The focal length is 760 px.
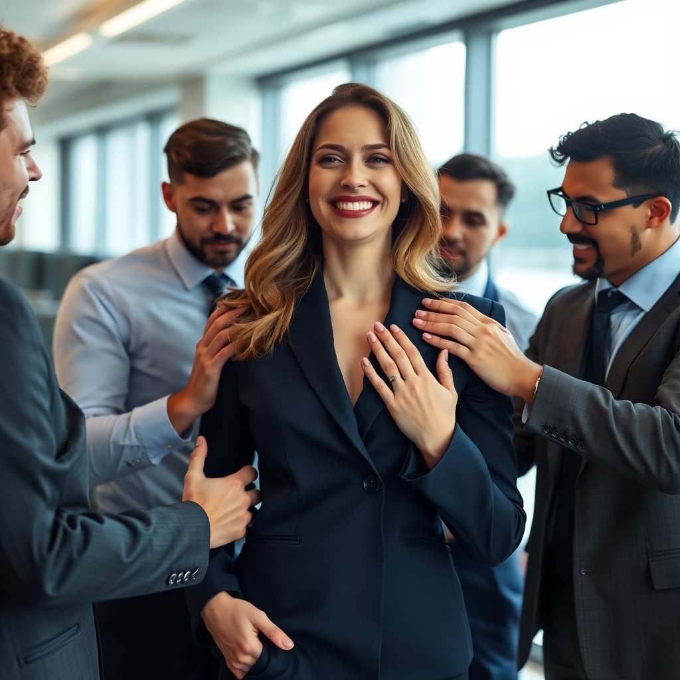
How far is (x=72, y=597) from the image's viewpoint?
1.21 m

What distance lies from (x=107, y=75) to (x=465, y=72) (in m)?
5.04

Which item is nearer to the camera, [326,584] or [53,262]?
[326,584]

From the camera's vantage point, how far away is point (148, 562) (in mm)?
1311

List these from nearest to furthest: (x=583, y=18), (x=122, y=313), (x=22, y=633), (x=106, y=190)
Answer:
(x=22, y=633) → (x=122, y=313) → (x=583, y=18) → (x=106, y=190)

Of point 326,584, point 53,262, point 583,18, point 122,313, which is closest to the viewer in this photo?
point 326,584

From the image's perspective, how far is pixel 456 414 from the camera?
1.68 meters

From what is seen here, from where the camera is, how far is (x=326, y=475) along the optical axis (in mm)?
1568

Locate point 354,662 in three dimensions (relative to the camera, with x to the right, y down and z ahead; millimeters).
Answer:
(28, 638, 1505)

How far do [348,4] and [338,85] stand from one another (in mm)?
4001

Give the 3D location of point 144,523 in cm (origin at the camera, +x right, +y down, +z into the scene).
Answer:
(-35, 33, 135)

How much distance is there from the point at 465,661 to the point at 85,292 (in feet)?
5.03

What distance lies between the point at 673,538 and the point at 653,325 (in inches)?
19.7

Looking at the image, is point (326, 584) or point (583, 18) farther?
point (583, 18)

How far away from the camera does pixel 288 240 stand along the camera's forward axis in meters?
1.85

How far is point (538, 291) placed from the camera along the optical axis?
16.8ft

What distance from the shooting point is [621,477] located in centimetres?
184

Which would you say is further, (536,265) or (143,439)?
(536,265)

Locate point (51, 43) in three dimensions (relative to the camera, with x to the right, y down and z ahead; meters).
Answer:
(-2.94, -3.02, 7.74)

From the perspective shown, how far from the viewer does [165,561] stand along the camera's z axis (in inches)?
52.9

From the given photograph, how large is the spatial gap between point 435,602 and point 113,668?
105cm

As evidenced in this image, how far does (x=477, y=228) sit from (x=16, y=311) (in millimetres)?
2164

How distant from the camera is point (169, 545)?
1357mm
